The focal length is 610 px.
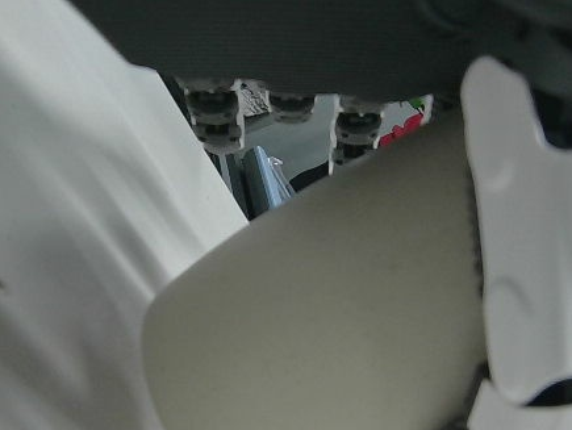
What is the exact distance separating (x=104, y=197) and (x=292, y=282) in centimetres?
12.6

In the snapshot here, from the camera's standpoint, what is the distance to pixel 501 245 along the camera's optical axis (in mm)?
81

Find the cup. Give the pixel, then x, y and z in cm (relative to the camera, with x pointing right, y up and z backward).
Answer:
(321, 355), at (0.7, -2.6, -11.2)

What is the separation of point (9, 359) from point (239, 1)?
91 millimetres

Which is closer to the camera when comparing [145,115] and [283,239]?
[283,239]

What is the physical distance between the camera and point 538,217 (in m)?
0.075

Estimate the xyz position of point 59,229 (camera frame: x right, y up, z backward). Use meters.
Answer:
(-0.065, -0.004, -0.176)

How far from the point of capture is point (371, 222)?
0.358ft

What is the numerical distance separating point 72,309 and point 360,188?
0.292 feet

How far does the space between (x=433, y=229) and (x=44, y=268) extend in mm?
103

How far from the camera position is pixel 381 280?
0.107 metres

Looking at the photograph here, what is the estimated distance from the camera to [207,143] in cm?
16.4

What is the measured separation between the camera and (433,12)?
0.077 m

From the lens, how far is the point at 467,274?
102 mm

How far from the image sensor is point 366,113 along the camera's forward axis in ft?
0.537

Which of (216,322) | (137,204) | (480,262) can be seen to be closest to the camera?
(480,262)

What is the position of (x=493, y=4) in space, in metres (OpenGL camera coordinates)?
(0.025, 0.025, -0.073)

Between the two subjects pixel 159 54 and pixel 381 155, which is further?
pixel 381 155
